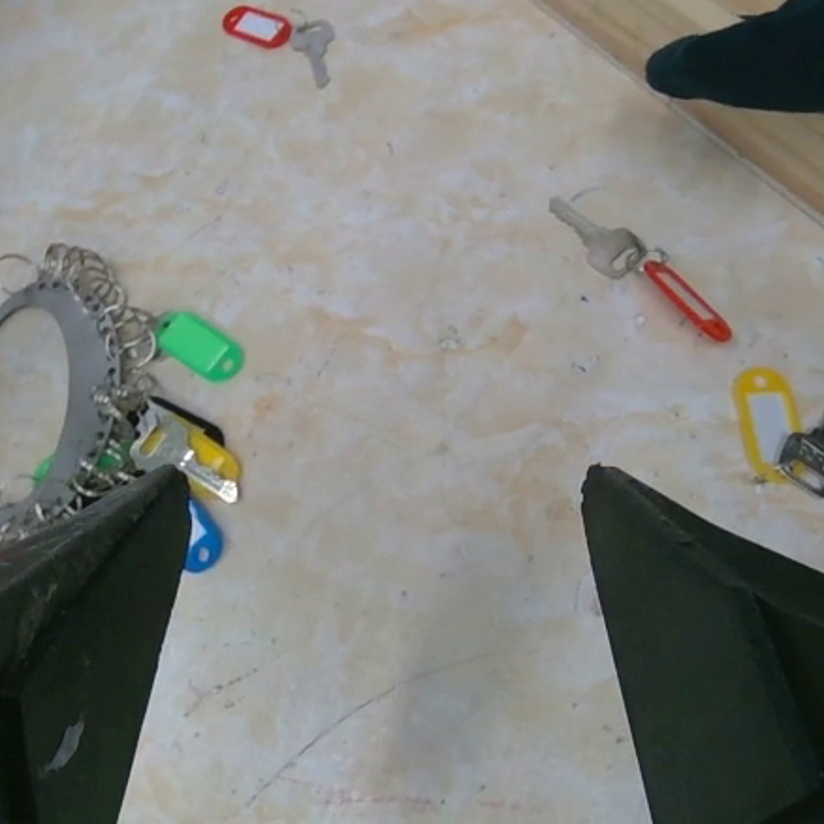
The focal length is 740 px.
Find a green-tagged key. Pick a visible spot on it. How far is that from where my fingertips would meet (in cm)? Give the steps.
Where the fingertips would meet: pixel (391, 479), depth ~ 14.9 cm
Green-tagged key: pixel (187, 335), depth ~ 34.8 cm
Ahead = object depth - fingertip depth = 34.8 - 14.9 = 19.9 cm
Right of the fingertips ~ -10.1 cm
Down from the fingertips ~ -4.0 cm
Straight-line distance = sqrt(ahead**2 + right**2 + down**2) = sqrt(19.9**2 + (-10.1)**2 + (-4.0)**2) = 22.7 cm
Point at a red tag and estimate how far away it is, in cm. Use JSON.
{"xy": [266, 29], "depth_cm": 43.1}
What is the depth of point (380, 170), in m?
0.378
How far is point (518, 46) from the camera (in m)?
0.400
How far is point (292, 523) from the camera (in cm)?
30.6
